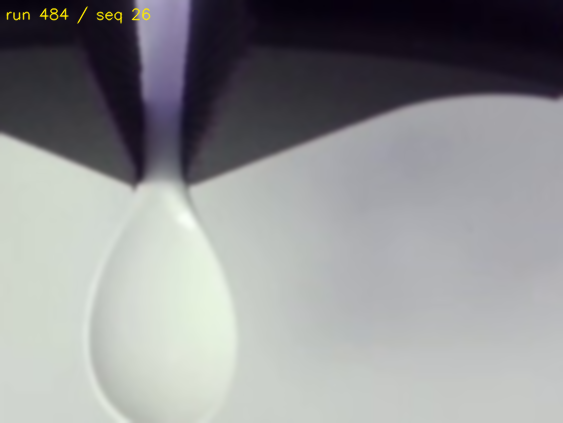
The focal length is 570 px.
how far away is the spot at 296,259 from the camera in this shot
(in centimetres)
26.2
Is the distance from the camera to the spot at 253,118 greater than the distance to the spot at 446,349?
No
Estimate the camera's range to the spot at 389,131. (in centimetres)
25.0
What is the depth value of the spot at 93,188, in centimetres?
24.5
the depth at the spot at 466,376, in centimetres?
28.9
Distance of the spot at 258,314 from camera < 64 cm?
Yes
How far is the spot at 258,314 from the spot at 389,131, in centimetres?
10.5
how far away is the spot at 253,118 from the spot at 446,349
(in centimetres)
24.5
